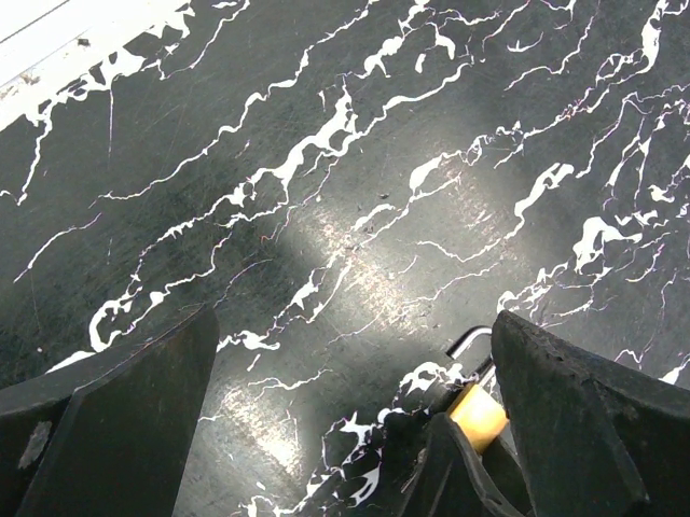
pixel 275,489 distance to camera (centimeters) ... 27.3
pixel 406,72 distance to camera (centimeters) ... 27.3
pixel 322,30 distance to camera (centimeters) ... 26.1
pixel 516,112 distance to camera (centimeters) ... 29.0
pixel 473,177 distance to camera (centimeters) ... 28.6
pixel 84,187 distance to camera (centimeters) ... 24.1
